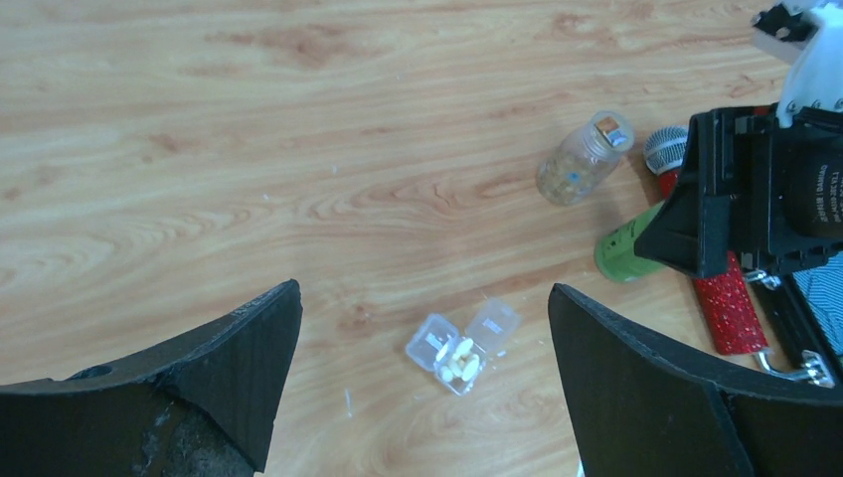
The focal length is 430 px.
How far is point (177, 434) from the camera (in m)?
0.074
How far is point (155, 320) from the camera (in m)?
0.322
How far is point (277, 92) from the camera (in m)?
0.406
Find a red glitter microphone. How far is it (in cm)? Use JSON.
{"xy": [727, 307], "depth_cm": 39.0}
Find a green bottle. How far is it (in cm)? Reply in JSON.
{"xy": [621, 265], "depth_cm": 38.4}
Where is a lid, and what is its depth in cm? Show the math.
Pixel: (496, 322)
Edges: (477, 344), (509, 306)
Size in the image = √((509 - 477)² + (344 - 306)²) = 50 px
Physical size ≈ 4.0 cm
Distance = focal length × physical size / size in the image = 430 × 4.0 / 50 = 34.4 cm
